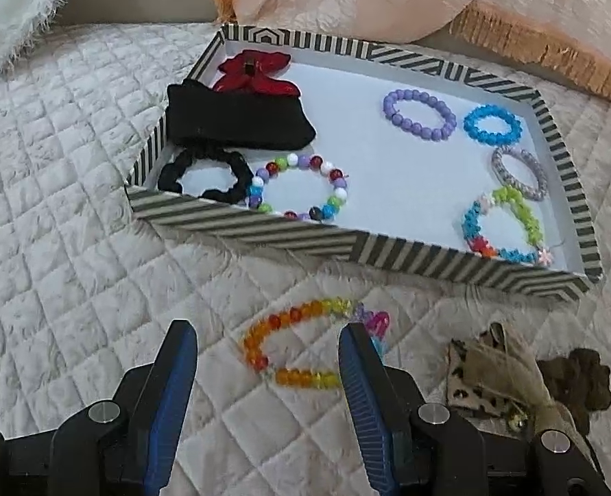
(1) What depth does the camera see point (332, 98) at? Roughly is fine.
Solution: 37 centimetres
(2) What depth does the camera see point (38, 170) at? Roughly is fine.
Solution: 30 centimetres
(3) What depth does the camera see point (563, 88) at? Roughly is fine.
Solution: 46 centimetres
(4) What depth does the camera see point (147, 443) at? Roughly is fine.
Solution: 7 centimetres
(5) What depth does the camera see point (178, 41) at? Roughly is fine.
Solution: 42 centimetres
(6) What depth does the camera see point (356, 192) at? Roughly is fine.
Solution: 31 centimetres
